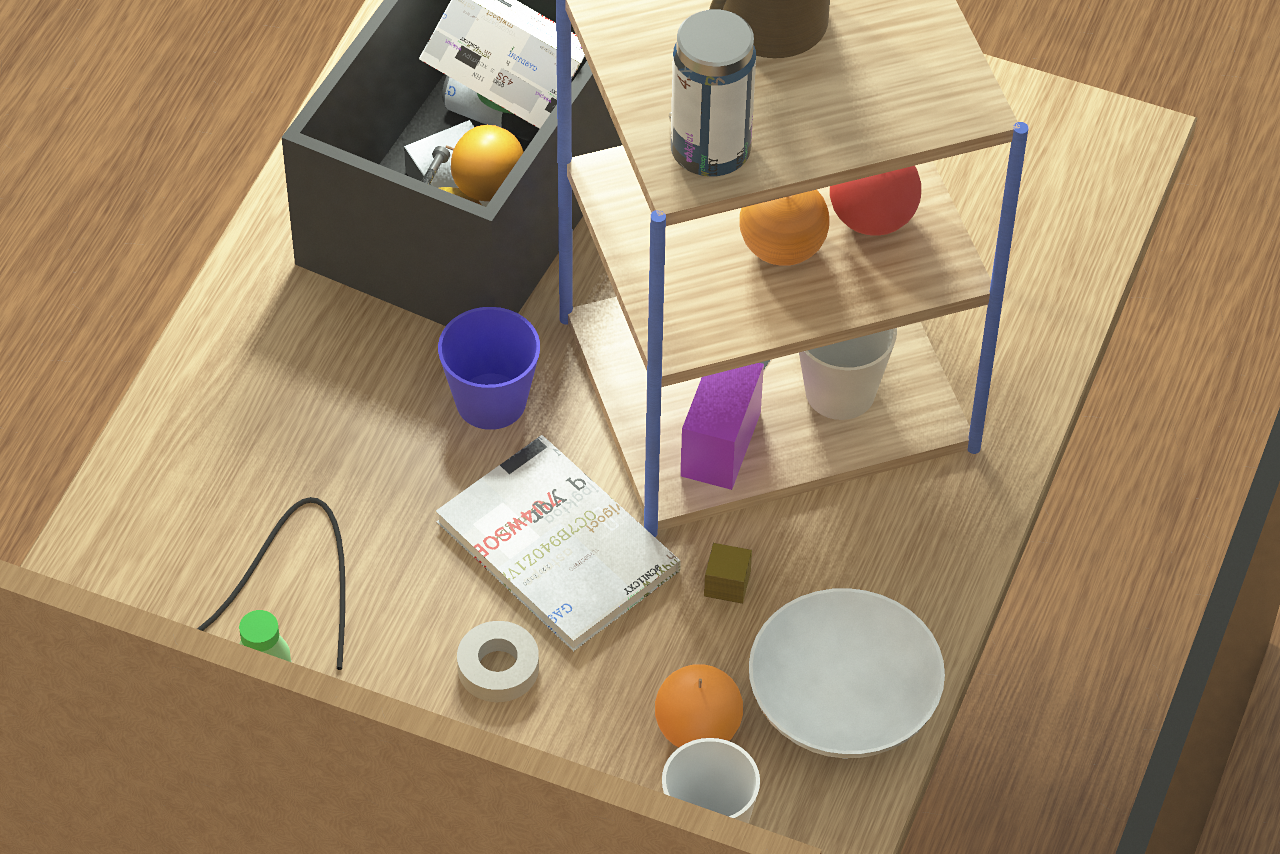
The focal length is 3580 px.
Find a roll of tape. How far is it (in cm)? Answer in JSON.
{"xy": [502, 680], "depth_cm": 287.1}
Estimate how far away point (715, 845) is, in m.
2.308
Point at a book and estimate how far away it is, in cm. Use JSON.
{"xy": [558, 542], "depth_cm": 295.4}
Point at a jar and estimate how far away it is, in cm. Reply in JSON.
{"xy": [713, 93], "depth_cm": 258.9}
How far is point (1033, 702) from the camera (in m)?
3.810
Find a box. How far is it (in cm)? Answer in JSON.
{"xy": [501, 54], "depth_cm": 305.4}
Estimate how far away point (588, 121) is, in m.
3.094
